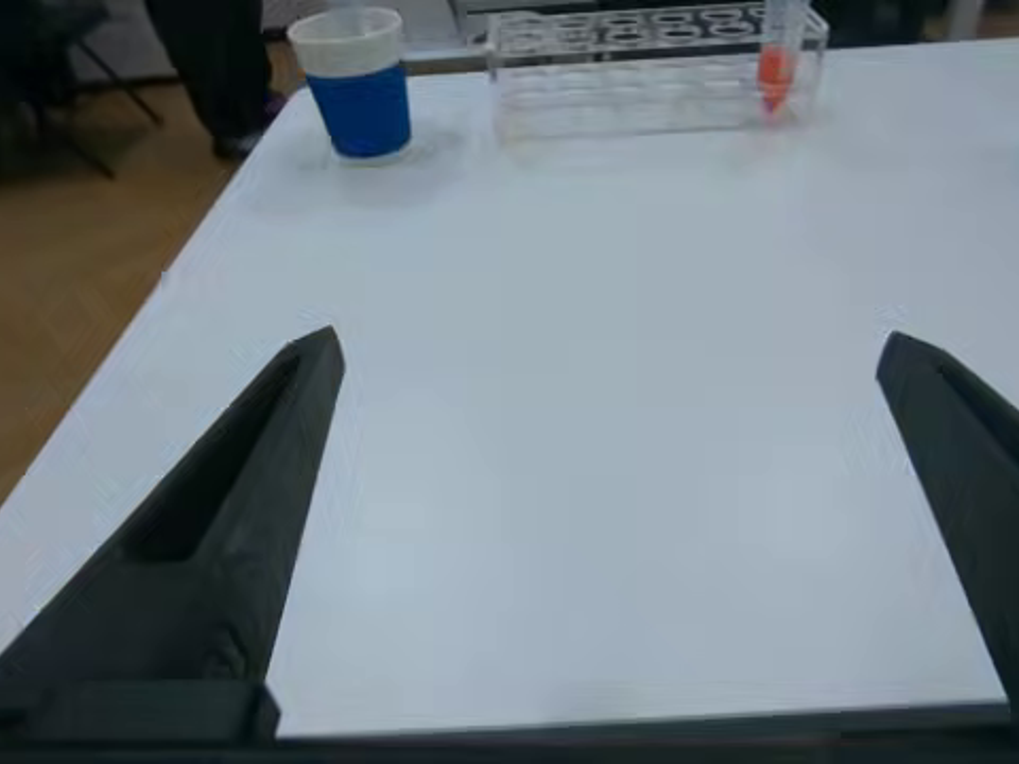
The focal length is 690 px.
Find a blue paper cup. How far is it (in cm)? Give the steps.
Pixel: (344, 41)
Opposite edges: (311, 88), (404, 79)
Size in pixels = √((404 - 311)² + (88 - 79)²) = 93 px
True size ≈ 6.3 cm
Distance from the camera = focal length × true size / size in pixels = 690 × 6.3 / 93 = 46.7 cm
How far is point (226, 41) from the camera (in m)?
1.992
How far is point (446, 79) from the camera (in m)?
0.621
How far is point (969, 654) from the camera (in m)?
0.223
